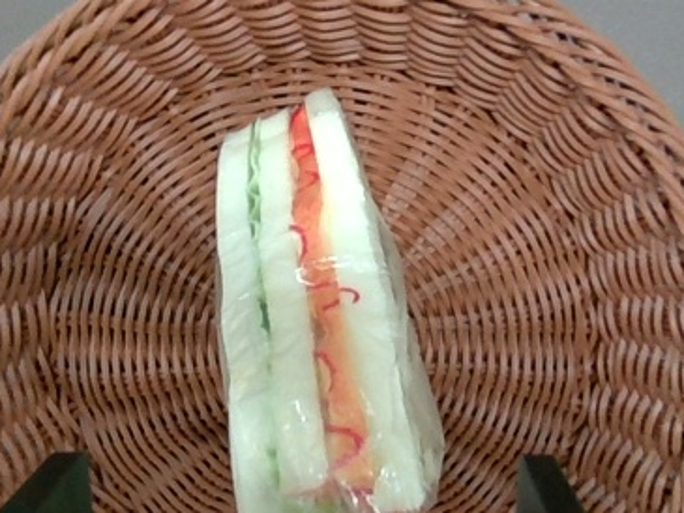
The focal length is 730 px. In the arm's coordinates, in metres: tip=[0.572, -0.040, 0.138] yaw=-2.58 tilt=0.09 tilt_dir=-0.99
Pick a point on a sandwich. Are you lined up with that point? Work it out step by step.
Sandwich: pixel (317, 337)
Where the gripper would land: (314, 439)
Error right in the image ~ 0.000 m
Error up in the image ~ 0.021 m
Image right, in the arm's axes = (cos(yaw), sin(yaw)) = (cos(-2.58), sin(-2.58)) = (-0.846, -0.533)
Image up, in the arm's axes = (-sin(yaw), cos(yaw)) = (0.533, -0.846)
Move = error right * image right + error up * image up = 0.000 * (-0.846, -0.533) + 0.021 * (0.533, -0.846) = (0.011, -0.018) m
Goal = tip + move = (0.572, -0.040) + (0.011, -0.018) = (0.583, -0.058) m
Length of the move = sqrt(0.011**2 + (-0.018)**2) = 0.021 m
Lined up (within 0.02 m)? 0.021 >= 0.02, so no
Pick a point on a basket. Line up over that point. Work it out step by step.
Basket: pixel (2, 244)
Where the gripper would land: (314, 439)
Error right in the image ~ -0.120 m
Error up in the image ~ 0.042 m
Image right, in the arm's axes = (cos(yaw), sin(yaw)) = (cos(-2.58), sin(-2.58)) = (-0.846, -0.533)
Image up, in the arm's axes = (-sin(yaw), cos(yaw)) = (0.533, -0.846)
Move = error right * image right + error up * image up = -0.120 * (-0.846, -0.533) + 0.042 * (0.533, -0.846) = (0.124, 0.028) m
Goal = tip + move = (0.572, -0.040) + (0.124, 0.028) = (0.696, -0.012) m
Length of the move = sqrt(0.124**2 + 0.028**2) = 0.127 m
Lined up to begin with (within 0.02 m)? 0.127 >= 0.02, so no
